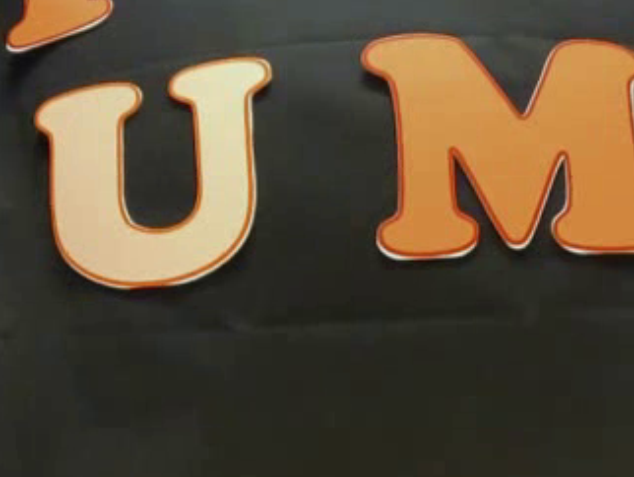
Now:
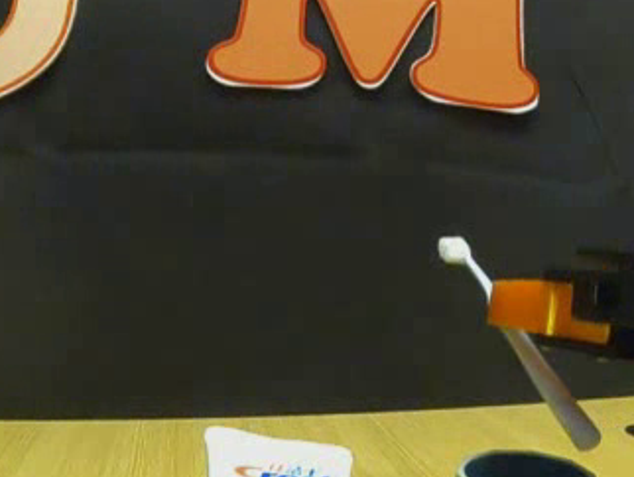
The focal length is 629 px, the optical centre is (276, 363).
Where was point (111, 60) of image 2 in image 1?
[291, 237]
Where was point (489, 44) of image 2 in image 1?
[615, 189]
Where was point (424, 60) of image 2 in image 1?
[562, 214]
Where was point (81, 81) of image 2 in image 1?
[268, 259]
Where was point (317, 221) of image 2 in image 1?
[486, 370]
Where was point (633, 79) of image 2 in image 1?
out of view
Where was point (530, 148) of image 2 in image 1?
out of view
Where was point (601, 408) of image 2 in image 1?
out of view
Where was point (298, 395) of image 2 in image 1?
out of view
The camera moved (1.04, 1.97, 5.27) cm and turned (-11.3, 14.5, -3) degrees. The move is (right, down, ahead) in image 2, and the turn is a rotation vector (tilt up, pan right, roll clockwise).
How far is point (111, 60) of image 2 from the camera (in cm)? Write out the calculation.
Match in image 1: (291, 237)
Lens distortion: too large to triangulate
Depth by eye: about 26.5 cm
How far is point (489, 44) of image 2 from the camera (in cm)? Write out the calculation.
Match in image 1: (615, 189)
Lens distortion: too large to triangulate
Depth by eye: about 29.2 cm
